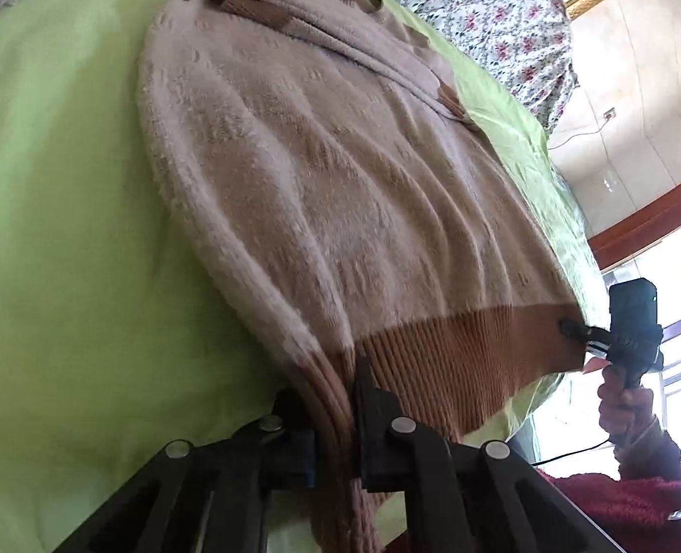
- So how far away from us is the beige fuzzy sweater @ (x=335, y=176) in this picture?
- 159 millimeters.
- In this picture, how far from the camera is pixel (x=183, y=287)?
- 109 millimeters.
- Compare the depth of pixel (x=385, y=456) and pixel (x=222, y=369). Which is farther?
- Pixel (x=222, y=369).
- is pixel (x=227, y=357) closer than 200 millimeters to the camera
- Yes.
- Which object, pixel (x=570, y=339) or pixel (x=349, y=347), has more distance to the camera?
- Pixel (x=570, y=339).
